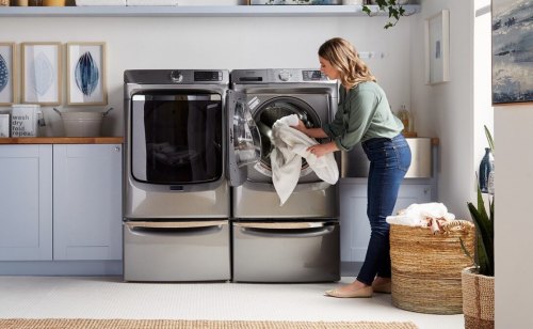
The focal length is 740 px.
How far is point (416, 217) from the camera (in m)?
3.582
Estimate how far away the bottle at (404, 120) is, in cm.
490.2
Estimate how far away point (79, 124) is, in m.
4.812
